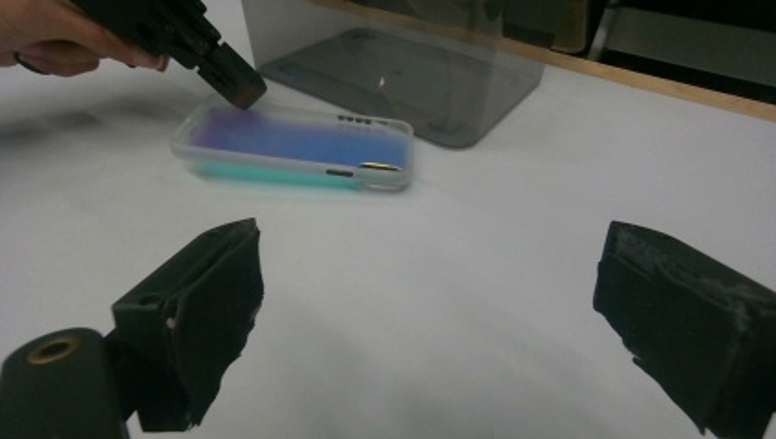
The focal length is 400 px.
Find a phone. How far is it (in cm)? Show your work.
Pixel: (275, 138)
Edge pixels: (182, 125), (412, 157)
Size in the image = √((412 - 182)² + (157 - 125)²) = 232 px
Actual size ≈ 15.5 cm
Distance = focal length × actual size / size in the image = 400 × 15.5 / 232 = 26.7 cm
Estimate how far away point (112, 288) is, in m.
0.189
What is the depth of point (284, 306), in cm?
18.4
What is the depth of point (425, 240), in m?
0.217
